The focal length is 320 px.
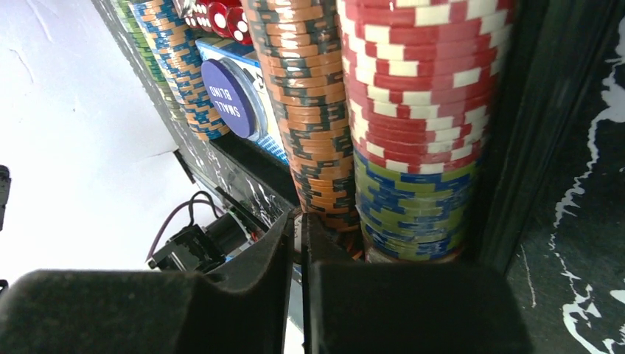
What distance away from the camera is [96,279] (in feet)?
0.109

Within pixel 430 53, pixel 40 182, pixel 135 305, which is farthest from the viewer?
pixel 40 182

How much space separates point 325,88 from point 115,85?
0.677 meters

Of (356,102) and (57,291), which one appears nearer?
(57,291)

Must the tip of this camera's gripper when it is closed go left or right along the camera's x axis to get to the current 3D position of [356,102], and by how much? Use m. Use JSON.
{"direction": "right", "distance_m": 0.019}

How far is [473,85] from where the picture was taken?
0.066 m

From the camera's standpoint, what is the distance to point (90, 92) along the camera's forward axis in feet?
1.993

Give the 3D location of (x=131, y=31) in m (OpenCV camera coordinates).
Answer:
(-0.130, -0.107, 0.227)

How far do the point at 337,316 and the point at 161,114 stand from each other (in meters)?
0.690

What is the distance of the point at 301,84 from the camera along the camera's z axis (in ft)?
0.334

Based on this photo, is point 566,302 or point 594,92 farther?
point 566,302

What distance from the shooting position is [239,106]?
0.168m

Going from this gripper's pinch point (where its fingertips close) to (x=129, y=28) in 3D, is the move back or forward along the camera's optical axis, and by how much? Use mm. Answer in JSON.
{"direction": "forward", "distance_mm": 78}

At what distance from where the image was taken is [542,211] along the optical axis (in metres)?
0.110

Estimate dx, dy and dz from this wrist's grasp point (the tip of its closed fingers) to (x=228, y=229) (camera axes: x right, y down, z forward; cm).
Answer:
(-13.1, 6.3, 37.3)

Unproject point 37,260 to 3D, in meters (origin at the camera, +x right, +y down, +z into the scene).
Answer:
(-0.568, 0.165, 0.650)

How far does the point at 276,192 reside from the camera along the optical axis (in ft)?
0.627

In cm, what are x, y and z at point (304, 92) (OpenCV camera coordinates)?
(-0.3, -2.8, 10.3)

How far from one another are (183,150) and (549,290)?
680 mm

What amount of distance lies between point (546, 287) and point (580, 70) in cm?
10.0

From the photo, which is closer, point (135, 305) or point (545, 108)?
point (135, 305)

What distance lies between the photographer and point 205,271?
0.488 meters

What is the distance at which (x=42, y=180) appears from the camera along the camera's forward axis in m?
0.611

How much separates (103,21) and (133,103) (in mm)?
156

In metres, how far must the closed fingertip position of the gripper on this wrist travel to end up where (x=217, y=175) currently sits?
0.424

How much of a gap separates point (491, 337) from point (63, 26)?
74.7cm

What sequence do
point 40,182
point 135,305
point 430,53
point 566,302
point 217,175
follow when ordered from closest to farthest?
point 135,305 → point 430,53 → point 566,302 → point 217,175 → point 40,182
